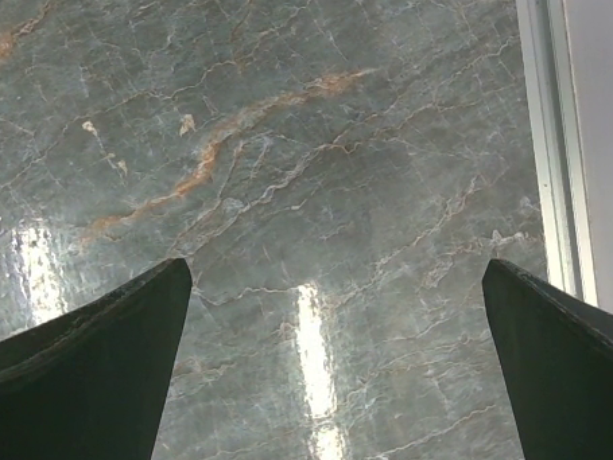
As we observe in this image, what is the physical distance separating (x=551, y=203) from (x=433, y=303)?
88 millimetres

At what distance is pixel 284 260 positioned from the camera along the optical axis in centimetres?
28.1

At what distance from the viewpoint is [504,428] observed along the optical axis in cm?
29.8

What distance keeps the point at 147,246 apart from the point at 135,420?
0.168 m

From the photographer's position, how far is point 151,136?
10.62 inches

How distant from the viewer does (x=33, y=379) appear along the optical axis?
0.080 meters

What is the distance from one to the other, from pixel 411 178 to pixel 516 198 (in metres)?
0.061

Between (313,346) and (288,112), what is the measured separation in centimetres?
12.5

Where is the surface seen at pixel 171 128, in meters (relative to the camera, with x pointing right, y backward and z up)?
(-0.068, -0.270, 0.052)

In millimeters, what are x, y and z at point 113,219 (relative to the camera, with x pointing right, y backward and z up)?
(-97, -273, 5)

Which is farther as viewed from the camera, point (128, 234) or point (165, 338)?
point (128, 234)

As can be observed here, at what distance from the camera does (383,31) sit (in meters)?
0.271

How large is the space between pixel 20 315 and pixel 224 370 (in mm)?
105

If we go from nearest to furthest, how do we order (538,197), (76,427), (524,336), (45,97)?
(76,427), (524,336), (45,97), (538,197)

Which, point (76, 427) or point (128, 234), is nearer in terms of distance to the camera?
point (76, 427)

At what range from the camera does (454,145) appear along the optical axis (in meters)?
0.280

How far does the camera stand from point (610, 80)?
0.287 metres

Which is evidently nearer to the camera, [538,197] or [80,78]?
[80,78]

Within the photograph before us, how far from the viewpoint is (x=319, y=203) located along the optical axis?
0.914ft

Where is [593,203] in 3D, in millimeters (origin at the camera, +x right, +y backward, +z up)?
(181, -318, 16)

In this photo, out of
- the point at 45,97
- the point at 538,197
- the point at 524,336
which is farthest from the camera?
the point at 538,197

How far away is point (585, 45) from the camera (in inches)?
11.74

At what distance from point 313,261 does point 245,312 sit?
44 mm
